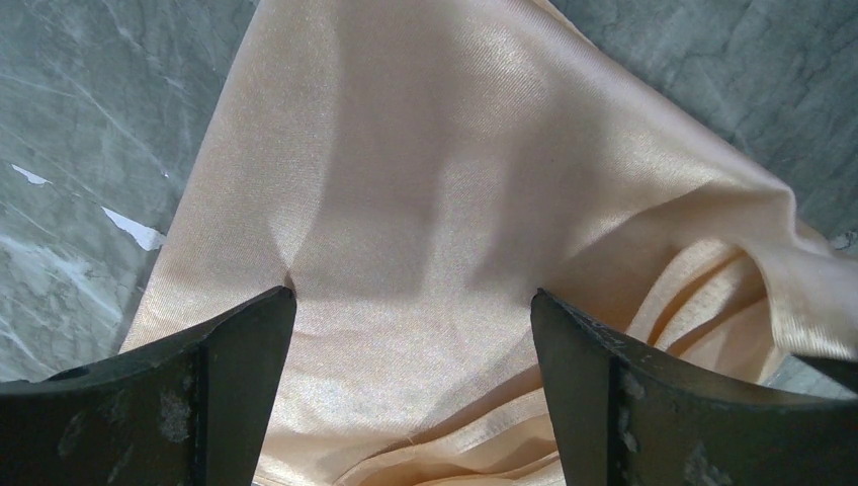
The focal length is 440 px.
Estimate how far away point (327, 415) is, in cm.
18.4
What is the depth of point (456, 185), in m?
0.130
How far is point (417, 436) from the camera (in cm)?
18.9
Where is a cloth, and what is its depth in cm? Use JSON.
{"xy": [445, 167], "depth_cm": 12.7}
